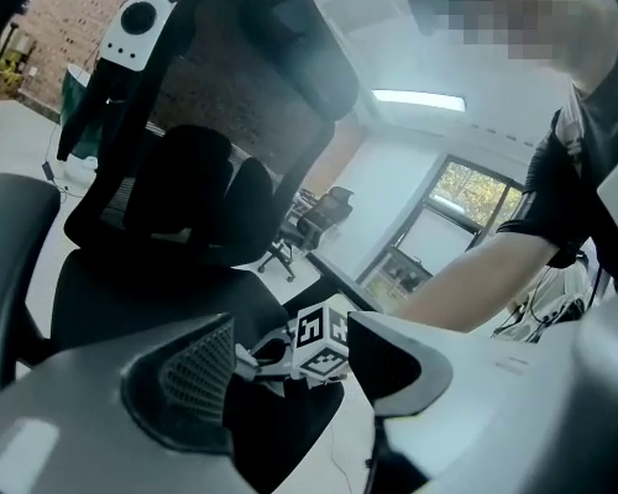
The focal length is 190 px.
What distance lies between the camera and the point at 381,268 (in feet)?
9.002

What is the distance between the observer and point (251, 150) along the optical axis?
377 mm

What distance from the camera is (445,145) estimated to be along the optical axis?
2144 millimetres

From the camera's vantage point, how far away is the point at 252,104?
0.314 metres

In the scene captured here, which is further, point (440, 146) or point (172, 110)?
point (440, 146)

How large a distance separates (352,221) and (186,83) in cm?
275.9

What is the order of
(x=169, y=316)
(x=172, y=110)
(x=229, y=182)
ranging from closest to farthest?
(x=172, y=110) → (x=169, y=316) → (x=229, y=182)

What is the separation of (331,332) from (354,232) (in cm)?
263.0

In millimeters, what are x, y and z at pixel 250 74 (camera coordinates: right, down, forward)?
(-113, -343, 270)

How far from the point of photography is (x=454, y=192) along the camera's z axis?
7.342 ft

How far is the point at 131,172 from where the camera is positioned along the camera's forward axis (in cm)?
22.0

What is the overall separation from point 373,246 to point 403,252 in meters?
0.483

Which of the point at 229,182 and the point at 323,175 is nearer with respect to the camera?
the point at 229,182

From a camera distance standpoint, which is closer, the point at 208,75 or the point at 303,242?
the point at 208,75

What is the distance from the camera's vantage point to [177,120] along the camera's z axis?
0.231 metres

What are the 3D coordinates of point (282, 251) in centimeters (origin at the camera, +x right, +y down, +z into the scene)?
(-30.4, 5.2, 213.2)

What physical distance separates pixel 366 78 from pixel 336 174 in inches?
64.82

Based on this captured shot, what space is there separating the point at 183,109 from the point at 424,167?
290.4 cm

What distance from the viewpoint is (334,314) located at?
0.265 metres

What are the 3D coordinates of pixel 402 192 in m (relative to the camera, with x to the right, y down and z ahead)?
(1.324, -0.749, 2.429)

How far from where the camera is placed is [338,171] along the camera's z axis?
125.01 inches

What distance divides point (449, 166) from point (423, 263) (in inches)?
60.13

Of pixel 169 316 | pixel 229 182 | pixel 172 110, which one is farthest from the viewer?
pixel 229 182
